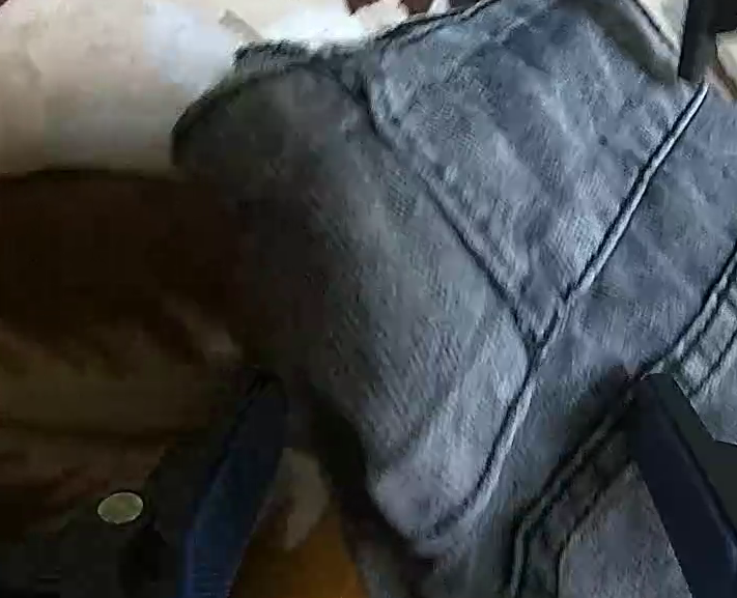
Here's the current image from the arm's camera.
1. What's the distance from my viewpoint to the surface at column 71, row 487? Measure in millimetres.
107 millimetres
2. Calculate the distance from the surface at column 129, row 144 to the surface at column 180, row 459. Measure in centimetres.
7.0 centimetres
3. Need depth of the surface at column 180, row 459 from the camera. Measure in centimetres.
8.9 centimetres
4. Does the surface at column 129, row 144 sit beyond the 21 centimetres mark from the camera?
no
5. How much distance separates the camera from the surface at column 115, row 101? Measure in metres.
0.128 metres
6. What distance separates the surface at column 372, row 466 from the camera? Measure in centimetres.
10.5 centimetres
